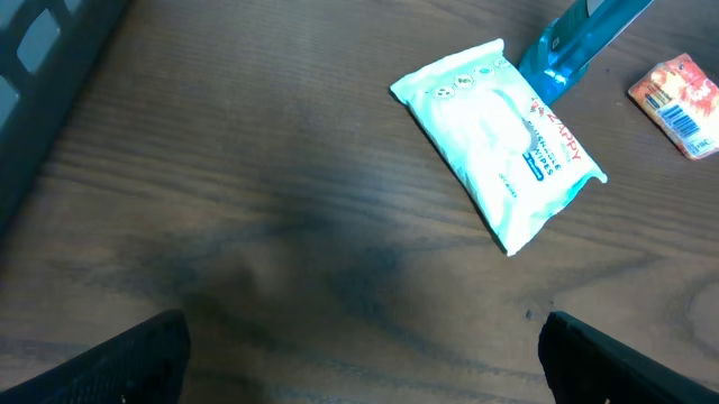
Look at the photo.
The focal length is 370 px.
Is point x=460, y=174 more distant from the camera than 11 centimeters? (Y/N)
Y.
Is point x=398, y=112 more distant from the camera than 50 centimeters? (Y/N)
N.
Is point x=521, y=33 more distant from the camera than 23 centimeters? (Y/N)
Y.
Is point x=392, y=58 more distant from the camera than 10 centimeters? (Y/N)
Y.
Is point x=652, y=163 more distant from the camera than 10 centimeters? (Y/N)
Y.
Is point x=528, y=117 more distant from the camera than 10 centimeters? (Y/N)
Y.
